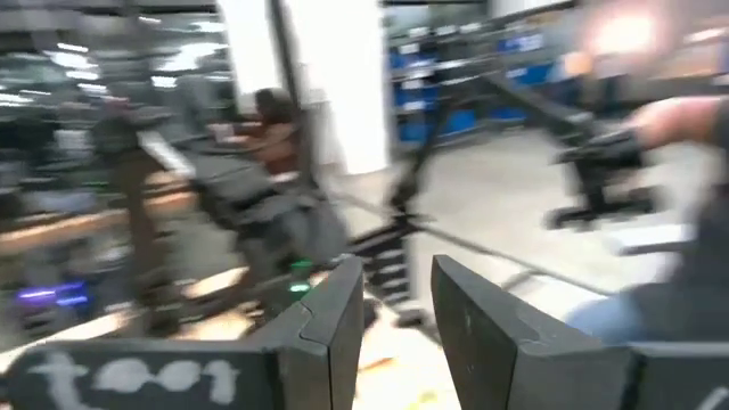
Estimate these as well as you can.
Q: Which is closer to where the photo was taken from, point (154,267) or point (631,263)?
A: point (154,267)
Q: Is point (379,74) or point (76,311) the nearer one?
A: point (76,311)
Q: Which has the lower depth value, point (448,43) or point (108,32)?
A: point (108,32)
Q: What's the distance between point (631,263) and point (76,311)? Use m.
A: 3.17 m
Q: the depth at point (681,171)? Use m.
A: 3.53 m
